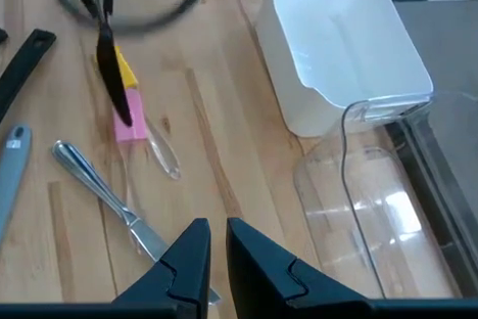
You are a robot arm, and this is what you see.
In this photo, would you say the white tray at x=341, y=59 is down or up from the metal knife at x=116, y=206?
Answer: up
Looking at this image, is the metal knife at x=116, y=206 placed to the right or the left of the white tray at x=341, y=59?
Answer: left
